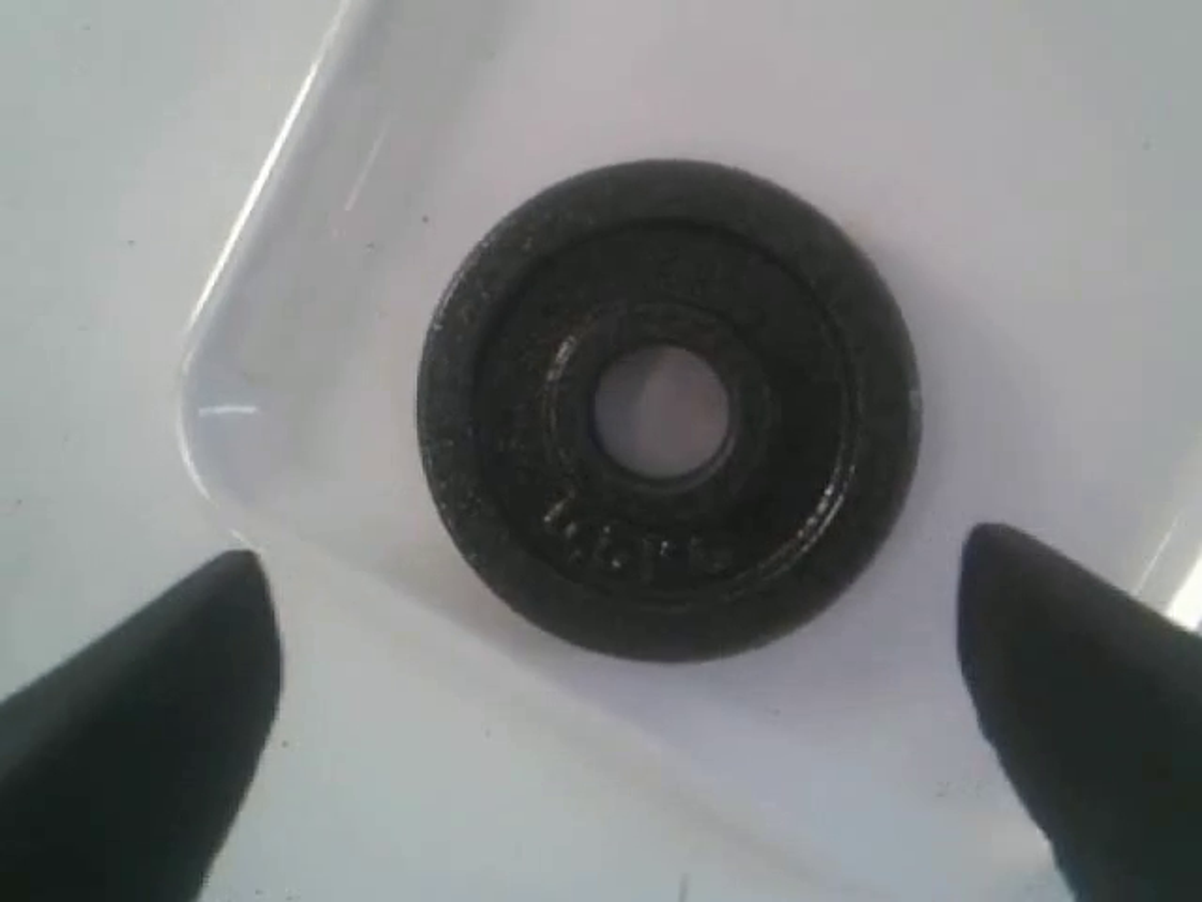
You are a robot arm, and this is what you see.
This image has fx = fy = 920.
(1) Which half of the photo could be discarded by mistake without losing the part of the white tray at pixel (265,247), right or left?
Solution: Right.
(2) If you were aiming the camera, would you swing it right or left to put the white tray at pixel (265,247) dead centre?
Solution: Left.
